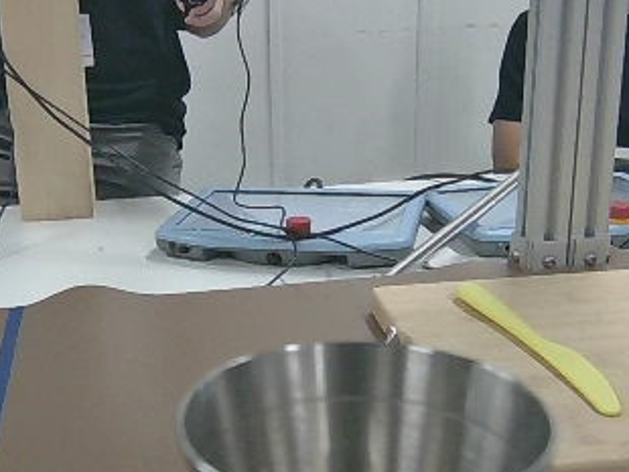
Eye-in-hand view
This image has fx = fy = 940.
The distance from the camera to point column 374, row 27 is 2.60 m.
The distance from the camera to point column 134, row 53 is 1.58 m.
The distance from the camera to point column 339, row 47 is 2.59 m.
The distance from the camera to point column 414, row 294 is 0.62 m.
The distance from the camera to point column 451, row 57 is 2.67 m.
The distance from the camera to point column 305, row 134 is 2.64 m.
